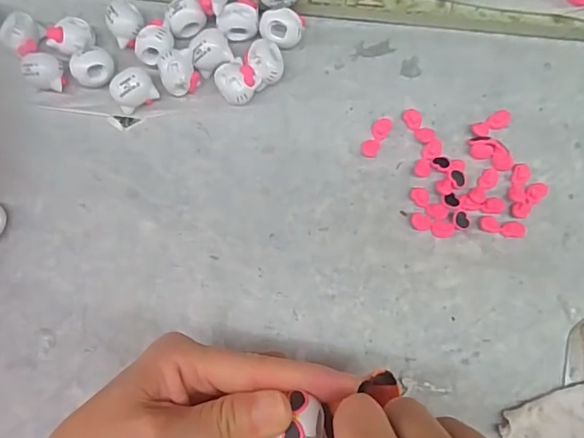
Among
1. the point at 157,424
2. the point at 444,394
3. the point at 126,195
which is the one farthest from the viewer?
the point at 126,195

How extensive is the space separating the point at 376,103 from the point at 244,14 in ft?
0.31

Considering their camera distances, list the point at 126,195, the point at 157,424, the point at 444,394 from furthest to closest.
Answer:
1. the point at 126,195
2. the point at 444,394
3. the point at 157,424

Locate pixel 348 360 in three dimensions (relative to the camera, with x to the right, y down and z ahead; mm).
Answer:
(32, 82, 270)

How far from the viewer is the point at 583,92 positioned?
30.7 centimetres

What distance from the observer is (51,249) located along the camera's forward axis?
29.0 cm

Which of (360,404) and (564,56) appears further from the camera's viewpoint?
(564,56)

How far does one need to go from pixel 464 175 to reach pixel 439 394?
0.413ft

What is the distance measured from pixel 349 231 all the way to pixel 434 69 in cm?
11.1

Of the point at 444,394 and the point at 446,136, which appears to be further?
the point at 446,136

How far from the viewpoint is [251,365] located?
0.640ft

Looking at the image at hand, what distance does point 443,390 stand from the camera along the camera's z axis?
0.876ft

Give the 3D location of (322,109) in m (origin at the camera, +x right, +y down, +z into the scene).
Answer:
(0.017, -0.064, 0.303)

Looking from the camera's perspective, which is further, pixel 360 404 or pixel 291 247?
pixel 291 247

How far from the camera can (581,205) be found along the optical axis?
291mm

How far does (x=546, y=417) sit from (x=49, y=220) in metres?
0.31

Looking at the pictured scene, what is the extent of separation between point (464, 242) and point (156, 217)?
18.3cm

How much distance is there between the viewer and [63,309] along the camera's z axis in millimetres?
279

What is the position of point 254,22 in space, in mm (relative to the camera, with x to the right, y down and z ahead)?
(-23, -116, 307)

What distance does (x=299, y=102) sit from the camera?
0.996ft

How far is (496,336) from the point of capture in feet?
0.90

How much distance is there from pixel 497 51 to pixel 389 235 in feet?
0.43

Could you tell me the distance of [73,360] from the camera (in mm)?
273
